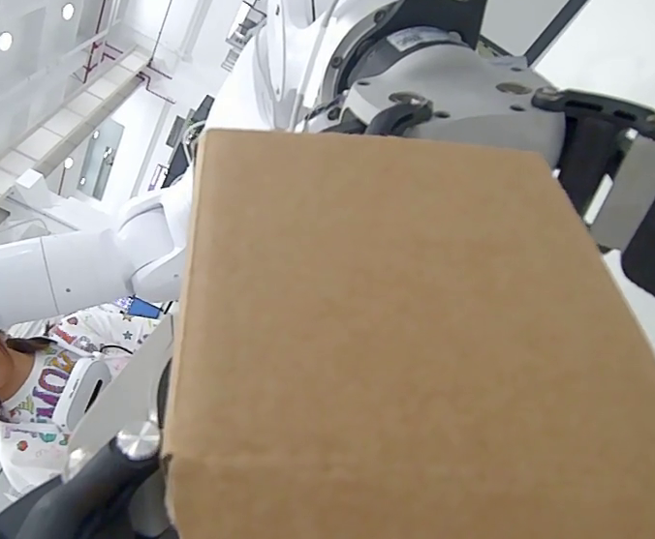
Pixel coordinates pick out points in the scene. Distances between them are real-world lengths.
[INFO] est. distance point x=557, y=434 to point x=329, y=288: 4.0 cm
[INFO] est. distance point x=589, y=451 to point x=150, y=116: 705.3 cm
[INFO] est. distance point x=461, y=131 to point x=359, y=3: 11.5 cm
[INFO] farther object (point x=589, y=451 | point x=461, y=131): Point x=461, y=131
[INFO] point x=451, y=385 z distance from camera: 7.4 cm
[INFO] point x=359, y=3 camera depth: 24.6 cm
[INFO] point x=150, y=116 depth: 626.8 cm
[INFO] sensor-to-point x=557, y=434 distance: 7.3 cm
